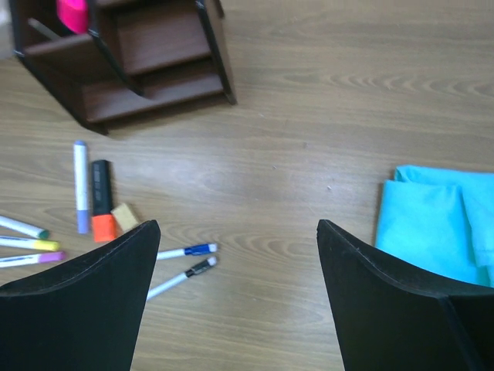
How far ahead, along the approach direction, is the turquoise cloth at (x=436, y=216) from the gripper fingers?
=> Estimated 10.0 cm.
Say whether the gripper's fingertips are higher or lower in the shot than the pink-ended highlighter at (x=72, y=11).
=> In the shot, the gripper's fingertips appear lower than the pink-ended highlighter at (x=72, y=11).
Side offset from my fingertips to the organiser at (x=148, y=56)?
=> About 9.7 cm left, I think.
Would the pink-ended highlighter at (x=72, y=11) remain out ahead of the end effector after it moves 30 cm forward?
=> No
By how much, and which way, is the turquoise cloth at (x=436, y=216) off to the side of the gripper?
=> 20.7 cm right to line up with the turquoise cloth at (x=436, y=216).
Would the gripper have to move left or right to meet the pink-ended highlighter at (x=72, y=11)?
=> Pretty sure it's left.
